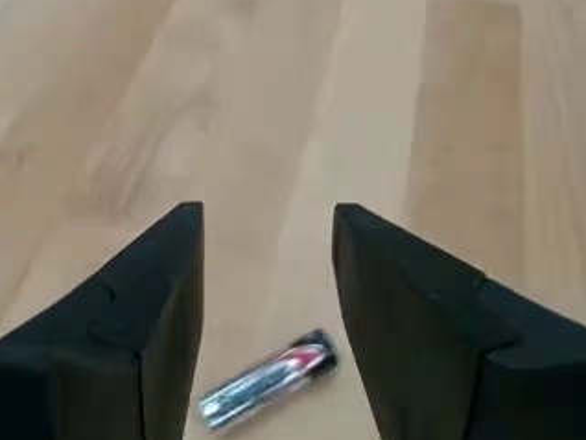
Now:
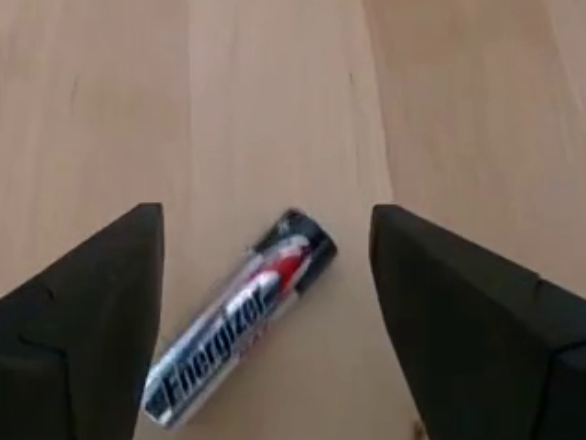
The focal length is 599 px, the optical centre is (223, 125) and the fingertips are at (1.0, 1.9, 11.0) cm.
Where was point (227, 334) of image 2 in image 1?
[259, 386]
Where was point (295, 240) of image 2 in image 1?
[316, 345]
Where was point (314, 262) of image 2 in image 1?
[323, 360]
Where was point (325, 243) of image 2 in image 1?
[333, 352]
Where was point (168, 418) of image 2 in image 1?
[211, 426]
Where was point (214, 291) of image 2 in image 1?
[259, 362]
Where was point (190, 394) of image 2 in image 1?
[227, 417]
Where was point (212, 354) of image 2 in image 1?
[247, 396]
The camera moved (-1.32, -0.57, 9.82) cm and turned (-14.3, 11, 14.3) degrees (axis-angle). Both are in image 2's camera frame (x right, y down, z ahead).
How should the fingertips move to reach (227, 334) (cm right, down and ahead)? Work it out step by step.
Same point in image 1: (259, 386)
Lens distortion: small
Corrected for the turn = (259, 386) rotated by (14.3, -11, -14.3) degrees = (187, 222)
Parallax in y = 222 - 334 = -112 px
Pixels from centre = 222 - 125 = 97 px
Depth = (focal length * move down - pixels from centre * move ahead) / parallax = (599 * (-0.57) - 97 * 9.82) / (-112) = (-341.43 - 952.54) / (-112) = -1293.97 / (-112) = 11.6 cm
Right of the camera = (x - centre x) * depth / focal length = (227 - 223) * 11.6 / 599 = 0.1 cm
Down from the camera = (y - centre y) * depth / focal length = (334 - 125) * 11.6 / 599 = 4.0 cm
From the fingertips = (right, down, depth) - fingertips = (0.1, 4.0, 11.6) - (1.0, 1.9, 11.0) = (-0.9, 2.1, 0.6) cm
Between the fingers? no
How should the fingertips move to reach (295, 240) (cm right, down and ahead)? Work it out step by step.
Same point in image 1: (316, 345)
Lens distortion: small
Corrected for the turn = (316, 345) rotated by (14.3, -11, -14.3) degrees = (229, 172)
Parallax in y = 172 - 240 = -68 px
Pixels from centre = 172 - 125 = 47 px
Depth = (focal length * move down - pixels from centre * move ahead) / parallax = (599 * (-0.57) - 47 * 9.82) / (-68) = (-341.43 - 461.54) / (-68) = -802.97 / (-68) = 11.8 cm
Right of the camera = (x - centre x) * depth / focal length = (295 - 223) * 11.8 / 599 = 1.4 cm
Down from the camera = (y - centre y) * depth / focal length = (240 - 125) * 11.8 / 599 = 2.3 cm
From the fingertips = (right, down, depth) - fingertips = (1.4, 2.3, 11.8) - (1.0, 1.9, 11.0) = (0.4, 0.4, 0.8) cm
Between the fingers? maybe
